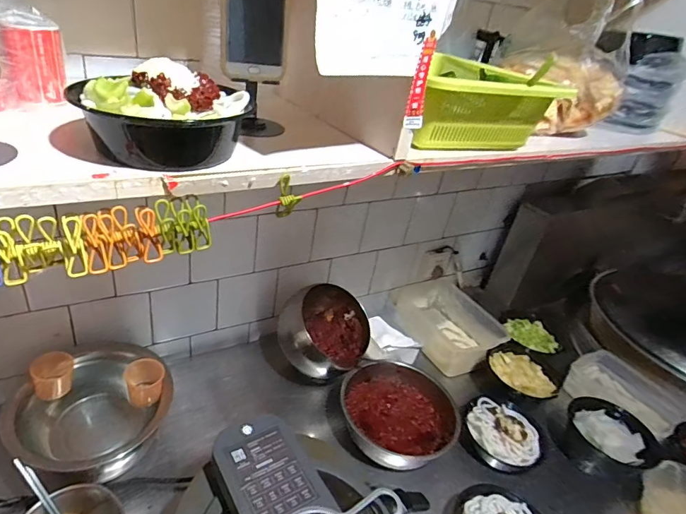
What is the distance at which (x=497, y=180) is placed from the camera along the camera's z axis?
4.567 feet

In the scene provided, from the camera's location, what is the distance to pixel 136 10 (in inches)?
24.51

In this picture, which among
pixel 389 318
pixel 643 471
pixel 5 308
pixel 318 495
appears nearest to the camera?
pixel 318 495

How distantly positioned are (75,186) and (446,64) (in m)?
0.65

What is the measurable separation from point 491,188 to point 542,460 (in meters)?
0.80

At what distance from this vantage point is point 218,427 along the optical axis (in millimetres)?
900

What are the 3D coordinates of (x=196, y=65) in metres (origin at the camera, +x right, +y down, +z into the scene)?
(-0.245, -0.319, 0.687)

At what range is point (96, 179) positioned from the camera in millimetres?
333

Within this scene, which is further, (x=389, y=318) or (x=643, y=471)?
(x=389, y=318)

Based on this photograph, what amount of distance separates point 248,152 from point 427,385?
0.78m

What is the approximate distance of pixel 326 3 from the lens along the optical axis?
0.34 meters

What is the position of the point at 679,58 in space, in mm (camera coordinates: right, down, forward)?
(662, -393, 919)

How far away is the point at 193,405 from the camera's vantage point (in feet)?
3.10

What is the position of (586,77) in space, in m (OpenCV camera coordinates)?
(0.365, -0.273, 0.689)

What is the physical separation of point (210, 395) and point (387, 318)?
56.7 centimetres

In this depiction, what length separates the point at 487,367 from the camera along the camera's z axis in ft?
3.75

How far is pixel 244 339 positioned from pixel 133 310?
12.28 inches

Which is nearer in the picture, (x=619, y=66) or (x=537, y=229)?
(x=619, y=66)

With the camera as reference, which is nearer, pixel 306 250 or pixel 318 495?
pixel 318 495

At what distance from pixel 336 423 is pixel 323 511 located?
412 millimetres

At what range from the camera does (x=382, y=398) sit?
3.257 feet

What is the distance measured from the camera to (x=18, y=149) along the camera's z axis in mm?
358

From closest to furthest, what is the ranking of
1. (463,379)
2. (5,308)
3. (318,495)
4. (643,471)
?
1. (318,495)
2. (5,308)
3. (643,471)
4. (463,379)
